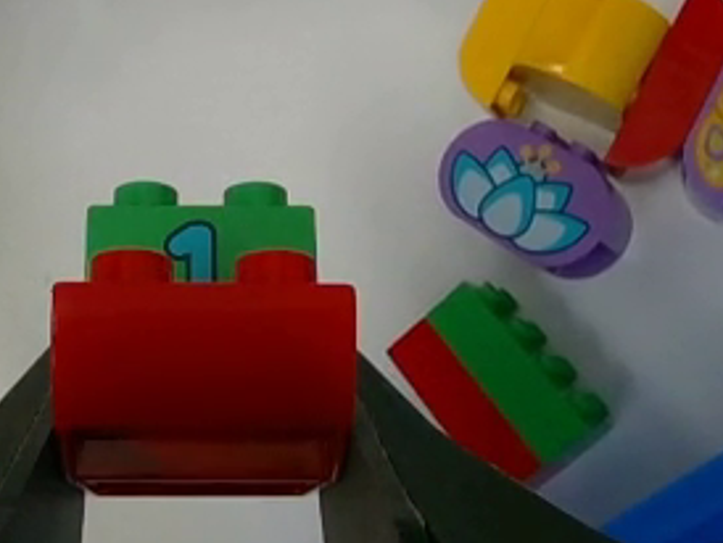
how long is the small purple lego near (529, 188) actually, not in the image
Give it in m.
0.066 m

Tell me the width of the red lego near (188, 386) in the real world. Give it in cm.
3.2 cm

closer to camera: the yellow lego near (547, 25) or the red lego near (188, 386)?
the red lego

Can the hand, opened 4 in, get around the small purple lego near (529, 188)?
yes

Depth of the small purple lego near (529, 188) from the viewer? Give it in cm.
34.9 cm

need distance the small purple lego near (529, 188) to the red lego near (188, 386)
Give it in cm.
26.5 cm

